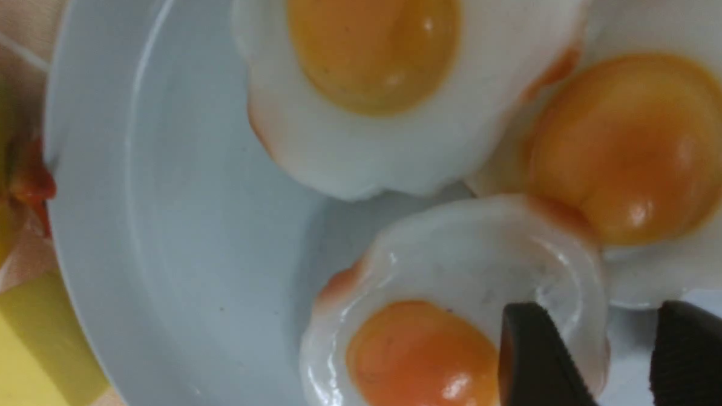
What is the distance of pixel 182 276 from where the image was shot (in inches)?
6.06

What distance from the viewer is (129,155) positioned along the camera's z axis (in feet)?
0.478

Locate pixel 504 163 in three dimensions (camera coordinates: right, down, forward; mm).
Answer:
(31, -9, 117)

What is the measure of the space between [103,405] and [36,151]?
0.297ft

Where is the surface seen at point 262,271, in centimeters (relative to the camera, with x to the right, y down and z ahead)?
(-2.6, 1.8, 14.7)

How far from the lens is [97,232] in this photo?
0.146 m

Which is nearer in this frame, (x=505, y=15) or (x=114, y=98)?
(x=505, y=15)

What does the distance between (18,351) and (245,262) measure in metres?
0.059

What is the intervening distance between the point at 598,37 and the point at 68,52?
0.379 feet

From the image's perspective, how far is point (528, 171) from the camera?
115 mm

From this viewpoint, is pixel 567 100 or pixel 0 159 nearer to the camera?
pixel 567 100

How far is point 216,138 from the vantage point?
0.141 metres

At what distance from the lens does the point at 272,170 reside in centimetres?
13.9

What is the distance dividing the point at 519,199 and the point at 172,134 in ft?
0.290

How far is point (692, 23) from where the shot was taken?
0.101m

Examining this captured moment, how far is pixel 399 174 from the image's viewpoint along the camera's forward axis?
12.2 cm

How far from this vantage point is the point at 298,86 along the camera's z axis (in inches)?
4.94

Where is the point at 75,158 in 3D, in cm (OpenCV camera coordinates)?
(-7.1, -1.1, 13.9)

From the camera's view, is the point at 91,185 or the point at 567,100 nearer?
the point at 567,100

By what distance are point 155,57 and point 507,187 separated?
0.294 ft

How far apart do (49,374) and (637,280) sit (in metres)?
0.142
